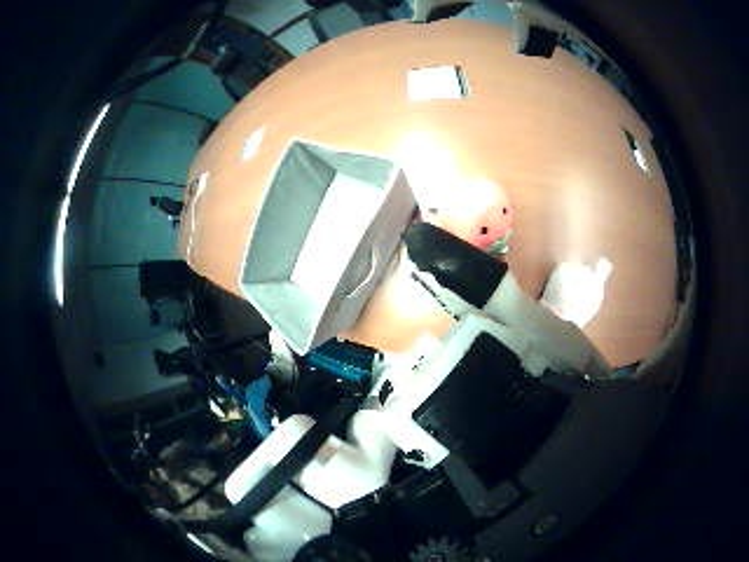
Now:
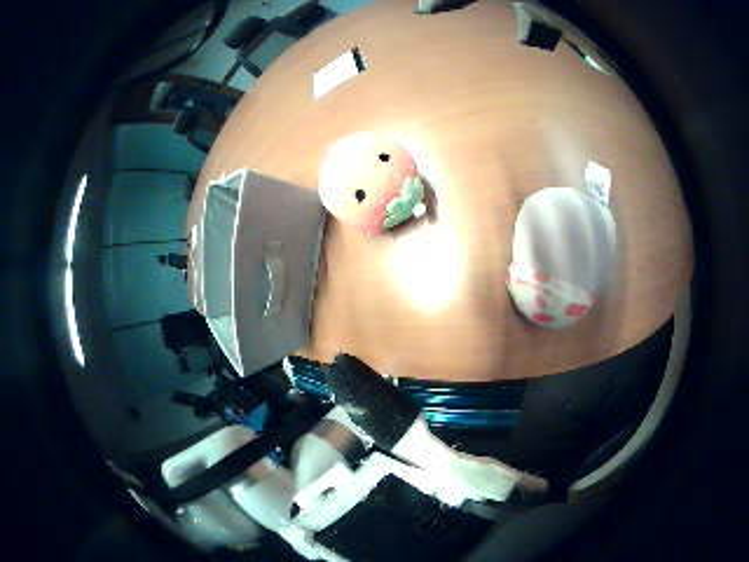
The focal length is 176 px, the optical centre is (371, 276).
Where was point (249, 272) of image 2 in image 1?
[361, 256]
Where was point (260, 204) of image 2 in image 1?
[395, 203]
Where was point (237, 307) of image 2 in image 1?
[336, 285]
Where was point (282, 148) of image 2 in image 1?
[365, 133]
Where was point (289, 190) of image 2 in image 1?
[409, 193]
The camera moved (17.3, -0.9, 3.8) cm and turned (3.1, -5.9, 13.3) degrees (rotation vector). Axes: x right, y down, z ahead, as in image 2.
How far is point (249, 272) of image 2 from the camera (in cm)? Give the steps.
In image 1: (361, 256)
Lens distortion: too large to triangulate
Depth by eye ~ 21.0 cm
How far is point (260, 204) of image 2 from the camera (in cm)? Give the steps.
In image 1: (395, 203)
Lens distortion: too large to triangulate
Depth by eye ~ 19.2 cm
